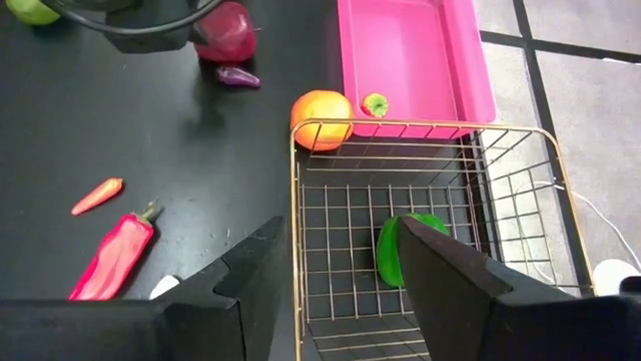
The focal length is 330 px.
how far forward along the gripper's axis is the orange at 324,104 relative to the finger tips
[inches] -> 10.8 inches
